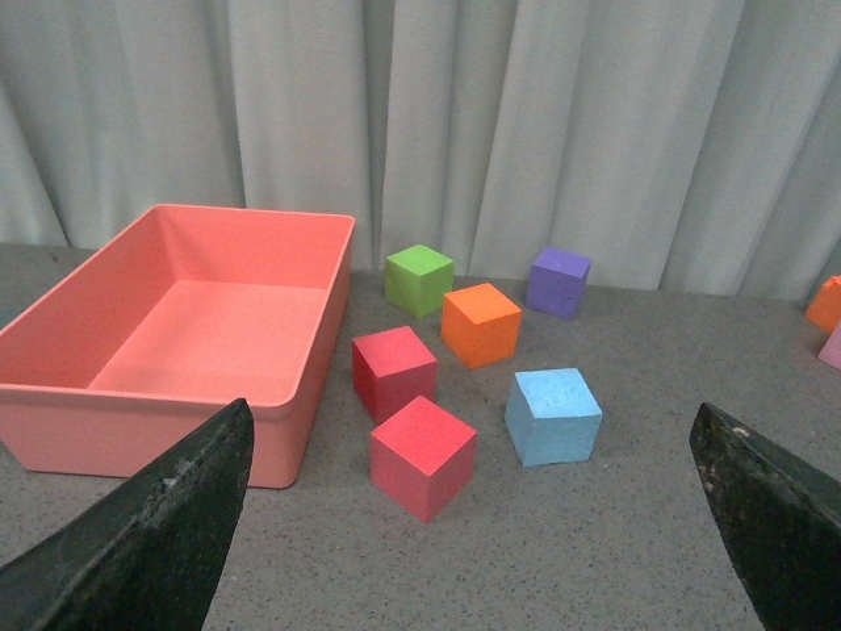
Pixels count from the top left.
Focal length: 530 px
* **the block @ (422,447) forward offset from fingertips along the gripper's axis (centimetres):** 21.2
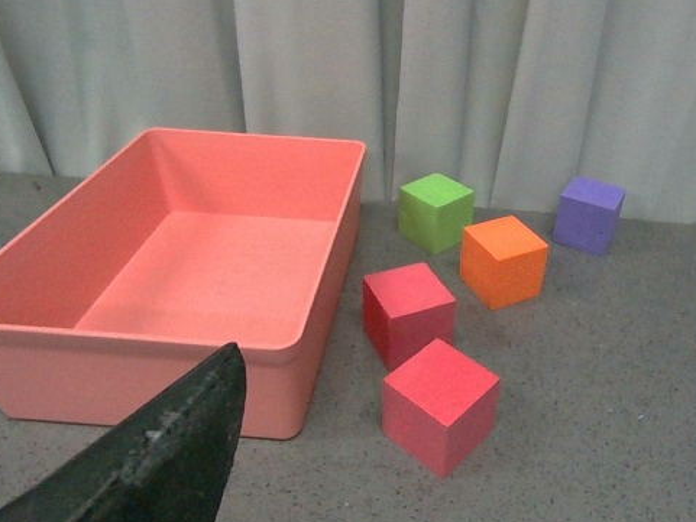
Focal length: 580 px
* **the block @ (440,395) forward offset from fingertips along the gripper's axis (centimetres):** 21.4
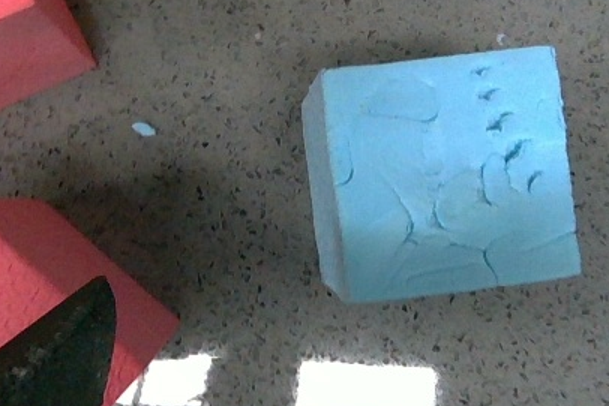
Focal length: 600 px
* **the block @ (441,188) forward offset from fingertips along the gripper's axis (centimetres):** 4.7
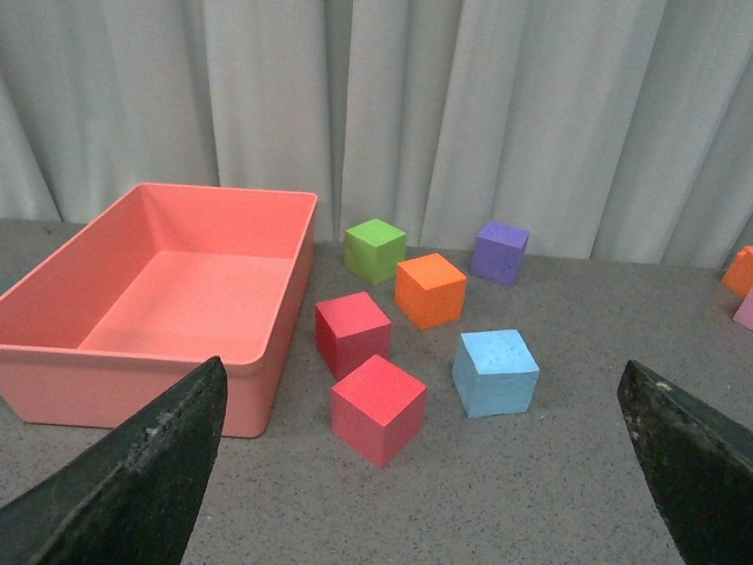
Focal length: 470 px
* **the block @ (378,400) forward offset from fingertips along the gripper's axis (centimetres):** 21.2
